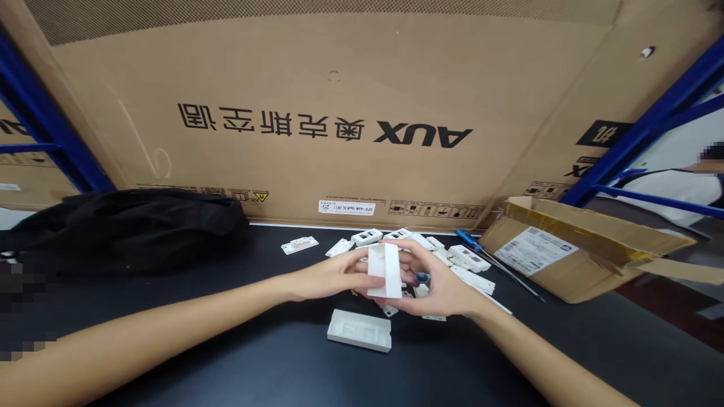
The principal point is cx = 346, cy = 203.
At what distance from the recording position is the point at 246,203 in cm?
45.7

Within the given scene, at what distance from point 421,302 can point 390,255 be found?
6.9 cm

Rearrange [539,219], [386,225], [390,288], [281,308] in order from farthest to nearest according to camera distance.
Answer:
[386,225] > [539,219] > [281,308] > [390,288]

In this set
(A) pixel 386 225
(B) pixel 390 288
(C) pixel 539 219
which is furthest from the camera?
(A) pixel 386 225

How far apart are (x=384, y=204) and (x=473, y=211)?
24.7cm

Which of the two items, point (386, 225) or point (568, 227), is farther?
point (386, 225)

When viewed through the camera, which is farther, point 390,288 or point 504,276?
point 504,276

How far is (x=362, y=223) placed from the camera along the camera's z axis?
1.592 feet

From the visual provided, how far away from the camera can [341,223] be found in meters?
0.48

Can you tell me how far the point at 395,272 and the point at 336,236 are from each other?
268mm

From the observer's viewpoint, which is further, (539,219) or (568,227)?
(539,219)

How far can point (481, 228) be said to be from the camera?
518mm

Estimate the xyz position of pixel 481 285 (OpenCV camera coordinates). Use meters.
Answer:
(0.258, 0.208, 0.343)

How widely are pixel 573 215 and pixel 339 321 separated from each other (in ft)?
1.76

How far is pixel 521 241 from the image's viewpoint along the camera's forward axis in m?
0.39

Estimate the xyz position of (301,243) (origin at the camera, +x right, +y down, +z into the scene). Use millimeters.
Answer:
(-97, 121, 400)

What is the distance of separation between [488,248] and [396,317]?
0.34 metres

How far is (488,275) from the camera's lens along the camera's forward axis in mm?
398

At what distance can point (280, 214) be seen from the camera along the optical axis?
0.47 m

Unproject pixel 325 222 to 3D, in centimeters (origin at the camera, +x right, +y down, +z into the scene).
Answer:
(-5.4, 6.9, 47.4)

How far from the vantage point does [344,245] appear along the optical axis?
42.4 centimetres

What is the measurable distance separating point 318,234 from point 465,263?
34.6cm

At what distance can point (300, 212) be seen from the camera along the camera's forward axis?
0.47 metres
